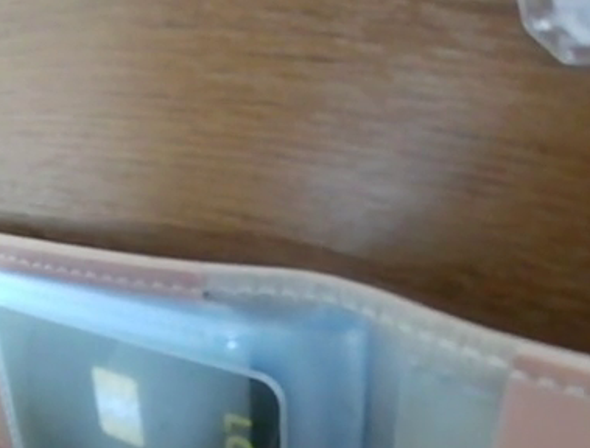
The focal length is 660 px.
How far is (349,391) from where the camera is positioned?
0.075m

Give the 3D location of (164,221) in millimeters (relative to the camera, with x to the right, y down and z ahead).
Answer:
(-18, 0, 89)

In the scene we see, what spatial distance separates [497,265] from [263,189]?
0.098 feet

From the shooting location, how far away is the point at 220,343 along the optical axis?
0.075 meters

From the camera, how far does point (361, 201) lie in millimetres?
76

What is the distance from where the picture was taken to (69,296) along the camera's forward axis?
9.2 cm

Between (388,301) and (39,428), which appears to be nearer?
(388,301)

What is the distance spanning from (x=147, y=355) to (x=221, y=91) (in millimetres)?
35

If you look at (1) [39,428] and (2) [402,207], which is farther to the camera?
(1) [39,428]

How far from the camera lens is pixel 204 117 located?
8.2 centimetres

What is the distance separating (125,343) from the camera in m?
0.083

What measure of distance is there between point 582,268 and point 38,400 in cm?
8.3

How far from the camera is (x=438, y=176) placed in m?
0.071

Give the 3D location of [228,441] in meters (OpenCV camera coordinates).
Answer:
(-0.008, 0.027, 0.077)

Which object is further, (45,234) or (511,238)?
(45,234)

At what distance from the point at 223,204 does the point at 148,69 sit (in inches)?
0.82

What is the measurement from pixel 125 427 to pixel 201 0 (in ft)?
0.190

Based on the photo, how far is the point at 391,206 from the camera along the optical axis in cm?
7.5

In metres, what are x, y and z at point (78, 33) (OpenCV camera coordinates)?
(-0.031, -0.028, 0.088)

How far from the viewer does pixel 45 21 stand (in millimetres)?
90
